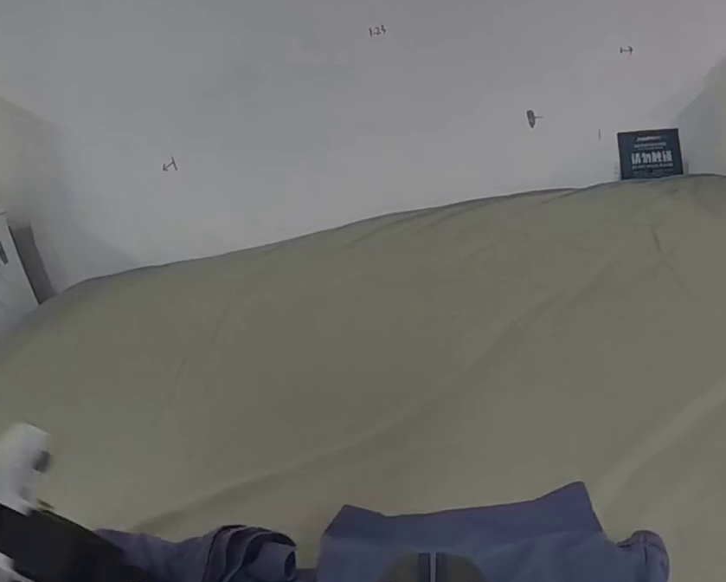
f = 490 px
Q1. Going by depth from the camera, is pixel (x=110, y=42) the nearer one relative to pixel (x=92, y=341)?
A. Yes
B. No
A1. B

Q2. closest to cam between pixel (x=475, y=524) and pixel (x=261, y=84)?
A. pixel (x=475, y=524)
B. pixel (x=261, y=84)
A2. A

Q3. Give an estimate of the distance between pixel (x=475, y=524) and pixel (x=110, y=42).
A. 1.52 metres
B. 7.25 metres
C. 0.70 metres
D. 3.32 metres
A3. A

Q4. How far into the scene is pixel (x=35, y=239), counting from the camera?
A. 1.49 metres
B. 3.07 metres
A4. A

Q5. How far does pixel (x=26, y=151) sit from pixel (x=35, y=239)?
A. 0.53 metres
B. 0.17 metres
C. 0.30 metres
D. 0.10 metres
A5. C

